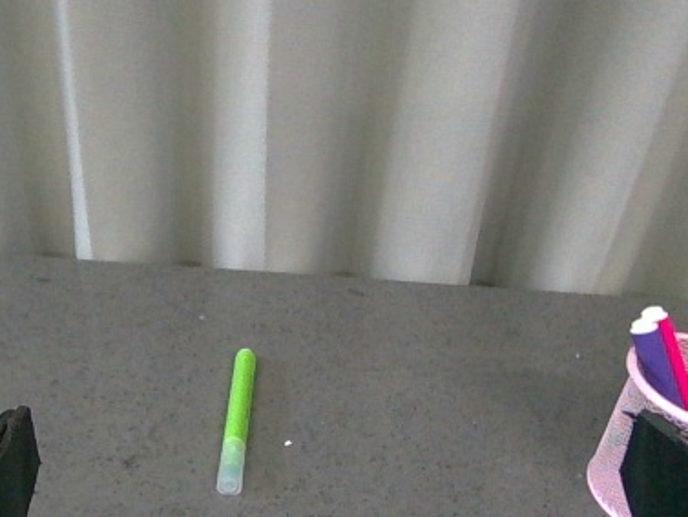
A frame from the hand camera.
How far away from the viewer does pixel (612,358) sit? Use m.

0.625 m

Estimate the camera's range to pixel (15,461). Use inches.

3.5 in

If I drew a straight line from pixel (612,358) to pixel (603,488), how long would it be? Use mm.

171 mm

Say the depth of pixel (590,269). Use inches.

27.9 in

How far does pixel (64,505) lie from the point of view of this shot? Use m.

0.414 m

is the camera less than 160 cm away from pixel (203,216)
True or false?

true

